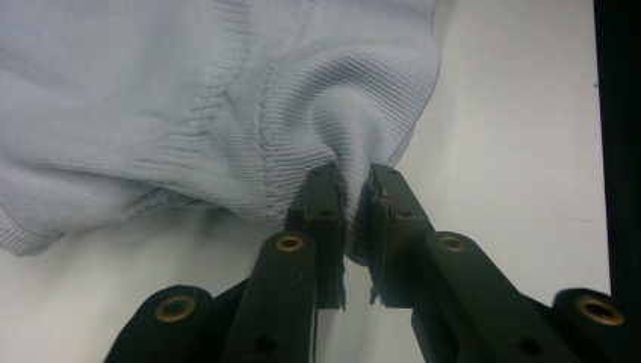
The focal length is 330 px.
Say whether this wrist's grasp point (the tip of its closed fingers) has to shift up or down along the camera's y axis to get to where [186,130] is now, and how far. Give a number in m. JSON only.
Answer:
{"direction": "up", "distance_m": 0.024}

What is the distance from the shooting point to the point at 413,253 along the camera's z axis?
7.8cm

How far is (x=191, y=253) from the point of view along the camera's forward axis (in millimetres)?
140

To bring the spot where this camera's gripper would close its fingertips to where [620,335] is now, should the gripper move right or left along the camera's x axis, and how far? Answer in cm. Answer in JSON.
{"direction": "right", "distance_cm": 3.8}

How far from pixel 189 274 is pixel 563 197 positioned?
0.544ft

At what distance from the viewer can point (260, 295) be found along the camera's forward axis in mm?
58

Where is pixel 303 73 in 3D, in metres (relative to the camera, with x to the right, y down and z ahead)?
(-0.006, -0.034, 0.104)

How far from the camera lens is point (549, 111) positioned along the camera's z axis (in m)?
0.159

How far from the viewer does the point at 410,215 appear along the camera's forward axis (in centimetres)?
7.9

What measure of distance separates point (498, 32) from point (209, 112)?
0.160m

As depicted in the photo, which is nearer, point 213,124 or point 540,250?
point 213,124

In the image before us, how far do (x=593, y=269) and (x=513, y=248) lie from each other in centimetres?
3.2

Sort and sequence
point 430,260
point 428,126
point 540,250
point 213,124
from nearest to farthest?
point 430,260 < point 213,124 < point 540,250 < point 428,126

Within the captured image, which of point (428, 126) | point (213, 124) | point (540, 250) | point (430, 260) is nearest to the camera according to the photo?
point (430, 260)

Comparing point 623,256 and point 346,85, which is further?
point 623,256

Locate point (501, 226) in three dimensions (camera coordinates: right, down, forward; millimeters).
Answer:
(78, 19, 141)

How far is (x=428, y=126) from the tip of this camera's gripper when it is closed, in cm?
7.0

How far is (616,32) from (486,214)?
135 mm

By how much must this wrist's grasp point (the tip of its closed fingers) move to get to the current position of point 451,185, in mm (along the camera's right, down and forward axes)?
(49, -6, 34)

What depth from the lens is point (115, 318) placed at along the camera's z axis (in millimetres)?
132

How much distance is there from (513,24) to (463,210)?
0.113 metres

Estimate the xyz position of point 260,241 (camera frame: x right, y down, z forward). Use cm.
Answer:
(-2.5, 2.5, 13.9)

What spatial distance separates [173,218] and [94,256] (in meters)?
0.036

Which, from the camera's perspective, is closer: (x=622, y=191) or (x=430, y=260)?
(x=430, y=260)

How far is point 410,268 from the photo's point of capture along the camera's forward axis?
0.079m

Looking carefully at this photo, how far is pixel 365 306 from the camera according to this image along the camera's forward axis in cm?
13.1

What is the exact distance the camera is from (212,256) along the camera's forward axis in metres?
0.140
